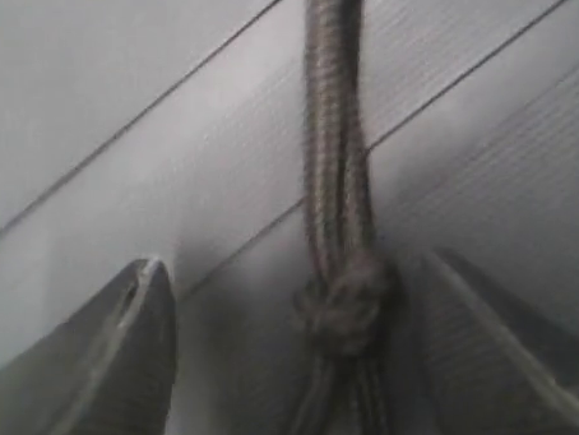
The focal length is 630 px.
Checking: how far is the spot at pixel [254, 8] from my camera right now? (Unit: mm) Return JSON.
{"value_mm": 131}
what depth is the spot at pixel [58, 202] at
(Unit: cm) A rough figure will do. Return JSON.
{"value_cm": 15}
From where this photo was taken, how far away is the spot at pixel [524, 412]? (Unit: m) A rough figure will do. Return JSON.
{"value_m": 0.08}
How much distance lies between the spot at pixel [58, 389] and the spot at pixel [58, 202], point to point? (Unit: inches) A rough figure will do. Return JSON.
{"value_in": 3}
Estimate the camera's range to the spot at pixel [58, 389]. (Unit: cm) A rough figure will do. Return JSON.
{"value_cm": 7}
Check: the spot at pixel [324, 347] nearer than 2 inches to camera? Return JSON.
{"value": false}
